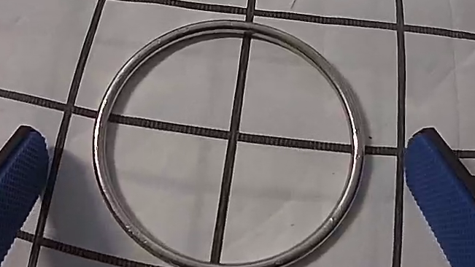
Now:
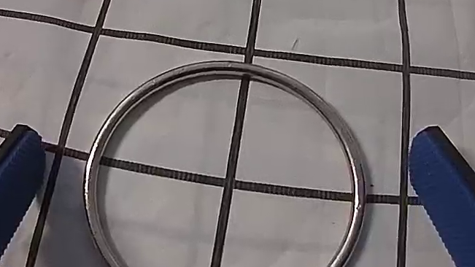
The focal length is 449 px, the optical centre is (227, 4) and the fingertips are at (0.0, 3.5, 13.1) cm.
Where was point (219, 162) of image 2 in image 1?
[223, 115]
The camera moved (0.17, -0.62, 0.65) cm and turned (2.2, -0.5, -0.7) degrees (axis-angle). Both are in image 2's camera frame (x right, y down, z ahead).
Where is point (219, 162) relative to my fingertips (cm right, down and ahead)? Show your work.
Match in image 1: (223, 115)
Lens distortion: too large to triangulate
Estimated depth ≈ 11.2 cm
Right of the camera ≈ -0.2 cm
Down from the camera ≈ 4.1 cm
From the fingertips = (right, down, depth) − fingertips = (-0.2, 4.1, 11.2) − (0.0, 3.5, 13.1) = (-0.2, 0.6, -1.9) cm
Between the fingers? yes
